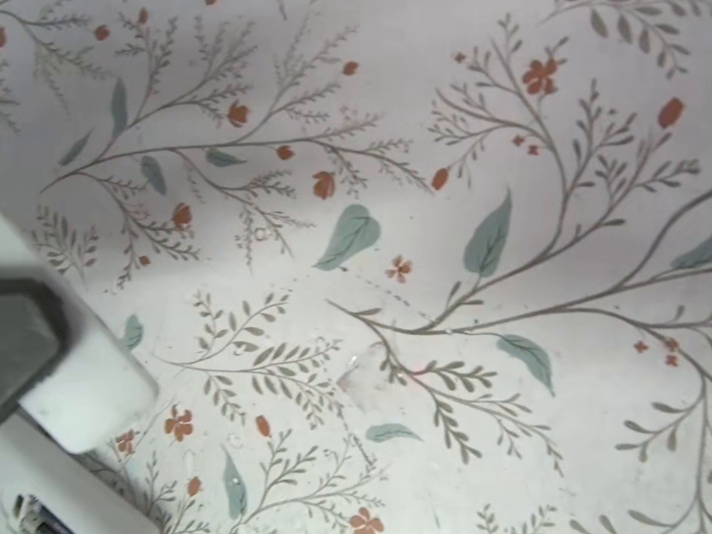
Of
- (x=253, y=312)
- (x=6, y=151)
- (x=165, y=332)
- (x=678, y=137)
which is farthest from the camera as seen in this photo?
(x=6, y=151)

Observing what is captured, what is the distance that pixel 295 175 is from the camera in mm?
221

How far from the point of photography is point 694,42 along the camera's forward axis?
0.155 m

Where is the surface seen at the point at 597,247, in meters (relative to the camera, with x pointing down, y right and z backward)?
(-0.007, 0.088, -0.163)

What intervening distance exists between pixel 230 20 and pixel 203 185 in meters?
0.072

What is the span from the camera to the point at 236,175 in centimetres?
23.5

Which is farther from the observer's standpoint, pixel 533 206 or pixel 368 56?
pixel 368 56

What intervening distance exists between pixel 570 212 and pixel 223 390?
17.1cm

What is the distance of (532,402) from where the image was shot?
0.169m

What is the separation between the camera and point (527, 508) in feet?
0.547

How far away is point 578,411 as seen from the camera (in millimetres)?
162

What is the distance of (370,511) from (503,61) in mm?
178

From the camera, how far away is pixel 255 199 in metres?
0.229

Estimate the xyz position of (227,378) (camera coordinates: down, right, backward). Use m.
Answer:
(0.050, -0.058, -0.230)

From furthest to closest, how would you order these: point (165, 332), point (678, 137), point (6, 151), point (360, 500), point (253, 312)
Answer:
point (6, 151), point (165, 332), point (253, 312), point (360, 500), point (678, 137)

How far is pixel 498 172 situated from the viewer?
18.1 cm

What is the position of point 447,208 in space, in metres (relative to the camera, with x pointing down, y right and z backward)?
(-0.022, 0.038, -0.189)

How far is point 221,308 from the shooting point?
0.234 metres

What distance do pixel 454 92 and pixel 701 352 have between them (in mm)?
129

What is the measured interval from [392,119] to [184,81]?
0.111 meters

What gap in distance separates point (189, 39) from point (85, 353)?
18.1 centimetres

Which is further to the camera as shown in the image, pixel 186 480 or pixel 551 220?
pixel 186 480

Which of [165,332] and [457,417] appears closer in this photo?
[457,417]
